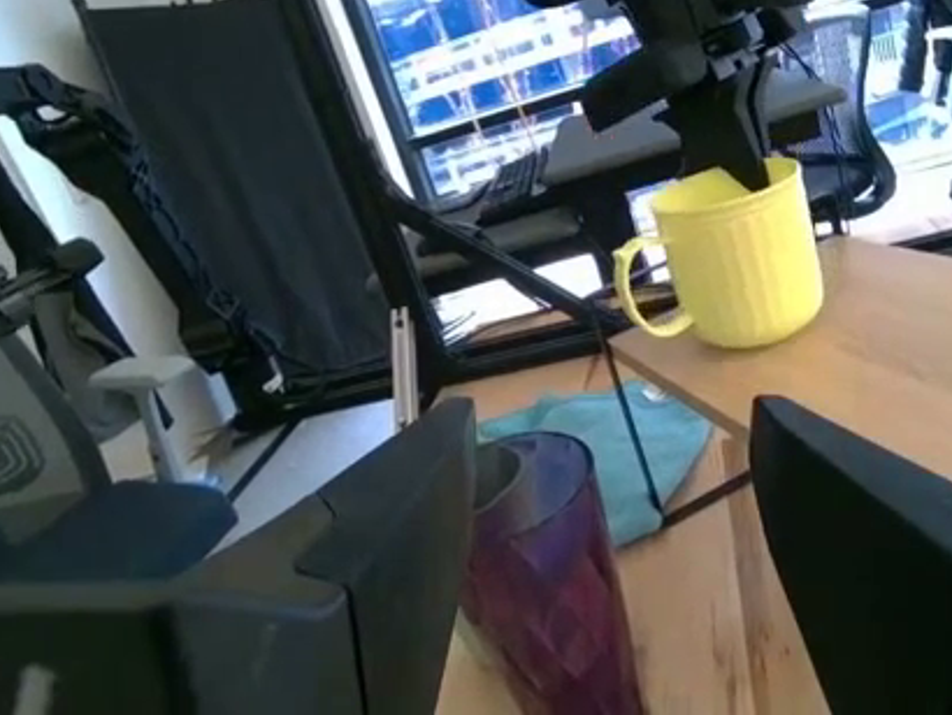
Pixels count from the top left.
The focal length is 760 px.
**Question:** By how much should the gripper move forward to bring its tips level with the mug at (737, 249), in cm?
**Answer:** 29.6 cm

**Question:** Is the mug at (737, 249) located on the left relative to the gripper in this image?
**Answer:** no

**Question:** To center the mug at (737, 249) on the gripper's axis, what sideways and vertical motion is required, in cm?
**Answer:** 8.9 cm to the right; 6.3 cm down

